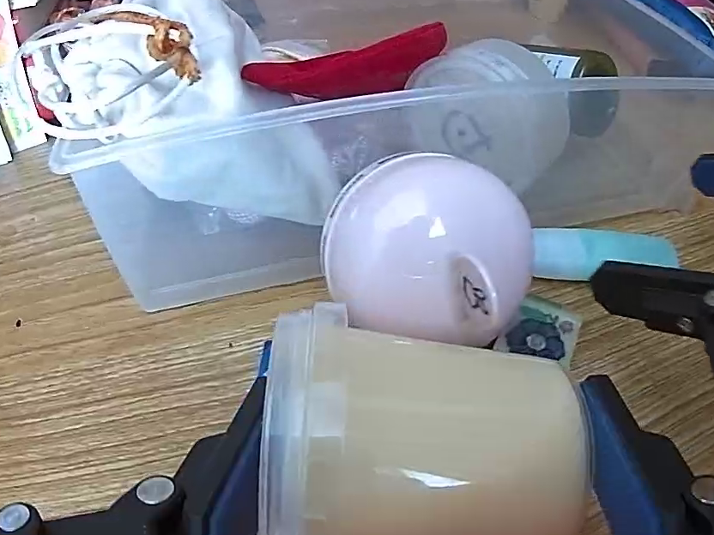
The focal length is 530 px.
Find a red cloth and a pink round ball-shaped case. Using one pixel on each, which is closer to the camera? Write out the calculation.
Red cloth: pixel (348, 65), depth: about 17.5 cm
Pink round ball-shaped case: pixel (426, 246), depth: about 13.5 cm
Depths: 13.5 < 17.5
Closer to the camera: pink round ball-shaped case
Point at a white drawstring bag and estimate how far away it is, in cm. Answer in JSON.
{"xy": [160, 75], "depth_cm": 12.1}
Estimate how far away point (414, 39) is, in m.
0.179
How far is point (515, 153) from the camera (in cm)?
17.9
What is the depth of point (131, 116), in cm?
12.0
